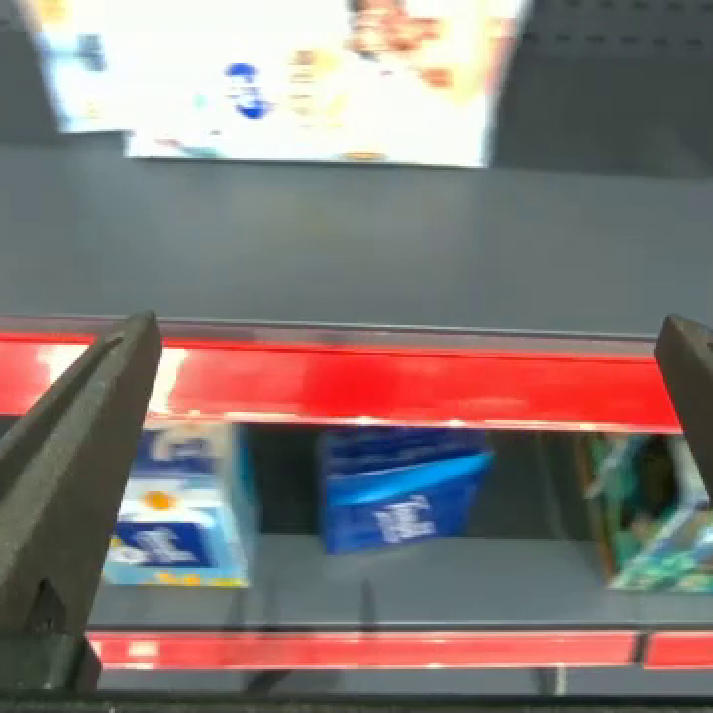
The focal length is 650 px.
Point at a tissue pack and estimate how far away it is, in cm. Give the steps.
Pixel: (280, 80)
Edge pixels: (119, 83), (502, 83)
Apparent span = 502 − 119 = 383 px
Actual span ≈ 20.1 cm
Distance = focal length × actual span ÷ apparent span = 650 × 20.1 ÷ 383 = 34.1 cm
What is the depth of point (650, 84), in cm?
47.1
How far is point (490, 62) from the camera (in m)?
0.34
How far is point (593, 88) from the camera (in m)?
0.46
